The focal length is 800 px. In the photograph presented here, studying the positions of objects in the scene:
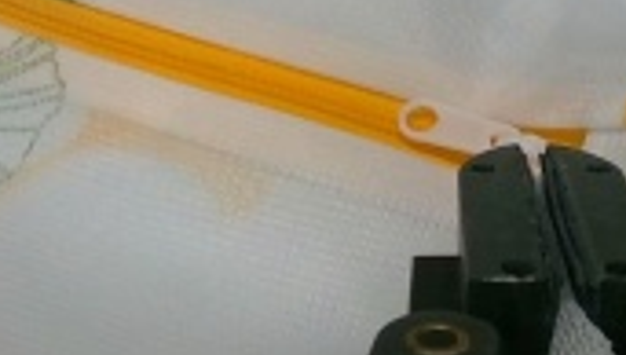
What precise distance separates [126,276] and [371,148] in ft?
0.138

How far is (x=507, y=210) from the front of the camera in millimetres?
87

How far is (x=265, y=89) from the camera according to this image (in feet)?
0.469

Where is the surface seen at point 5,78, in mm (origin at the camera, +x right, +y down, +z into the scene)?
(-52, -17, 151)

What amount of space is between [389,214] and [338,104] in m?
0.025

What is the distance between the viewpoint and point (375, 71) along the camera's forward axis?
0.145 meters

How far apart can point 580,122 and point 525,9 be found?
31mm

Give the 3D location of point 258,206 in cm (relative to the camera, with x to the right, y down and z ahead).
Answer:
(-0.8, 0.5, 12.9)

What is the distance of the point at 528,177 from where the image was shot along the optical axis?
0.093 m

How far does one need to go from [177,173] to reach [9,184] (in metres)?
0.025

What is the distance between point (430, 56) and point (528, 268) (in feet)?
0.248

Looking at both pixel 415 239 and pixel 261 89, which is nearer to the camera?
pixel 415 239

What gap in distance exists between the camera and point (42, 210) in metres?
0.130

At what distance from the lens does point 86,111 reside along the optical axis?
0.476ft

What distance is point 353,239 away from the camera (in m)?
0.122

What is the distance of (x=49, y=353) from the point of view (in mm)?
114

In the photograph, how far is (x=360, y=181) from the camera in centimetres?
12.9

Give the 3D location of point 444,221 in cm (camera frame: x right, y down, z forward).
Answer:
(2.0, 0.7, 12.0)
